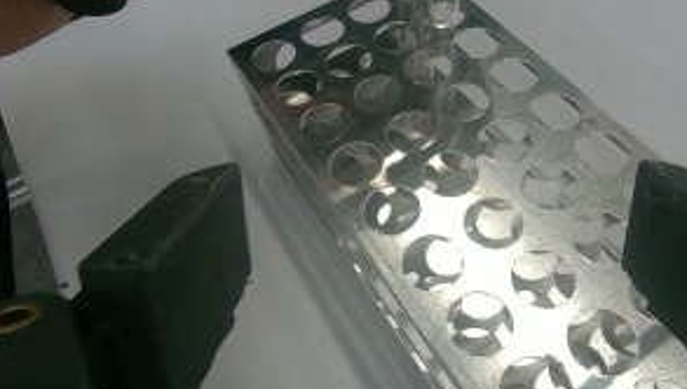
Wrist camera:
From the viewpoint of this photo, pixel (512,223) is 154 millimetres away.
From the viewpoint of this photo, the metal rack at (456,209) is 161 millimetres away.
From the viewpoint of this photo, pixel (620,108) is 261 millimetres away.
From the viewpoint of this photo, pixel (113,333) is 70 millimetres away.
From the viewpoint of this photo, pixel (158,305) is 70 millimetres away.
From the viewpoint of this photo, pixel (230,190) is 91 millimetres away.
